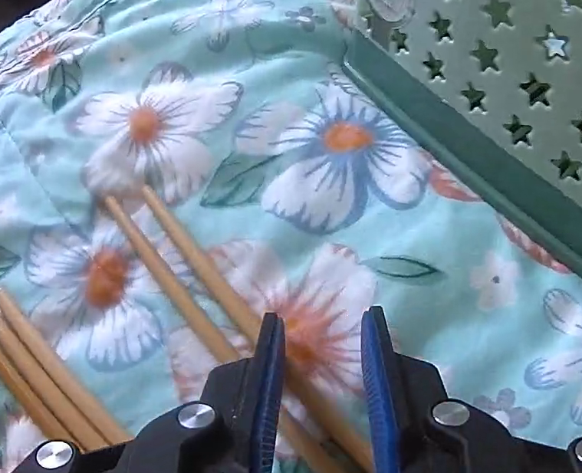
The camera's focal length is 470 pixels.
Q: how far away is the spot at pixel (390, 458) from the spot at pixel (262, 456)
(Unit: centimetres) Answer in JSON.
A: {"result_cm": 2.1}
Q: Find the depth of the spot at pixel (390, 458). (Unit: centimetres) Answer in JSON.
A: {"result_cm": 7.0}
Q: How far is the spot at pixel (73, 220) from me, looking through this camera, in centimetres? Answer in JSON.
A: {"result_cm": 16.0}
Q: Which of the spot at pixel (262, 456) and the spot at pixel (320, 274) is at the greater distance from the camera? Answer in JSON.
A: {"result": "spot at pixel (320, 274)"}
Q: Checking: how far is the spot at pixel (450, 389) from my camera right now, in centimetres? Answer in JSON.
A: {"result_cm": 12.3}
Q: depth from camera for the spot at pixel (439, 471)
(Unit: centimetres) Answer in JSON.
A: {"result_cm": 6.6}
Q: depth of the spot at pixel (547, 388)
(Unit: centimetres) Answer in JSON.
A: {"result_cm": 11.7}
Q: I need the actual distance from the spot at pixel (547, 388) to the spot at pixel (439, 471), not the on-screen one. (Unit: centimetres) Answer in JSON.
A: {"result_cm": 7.2}
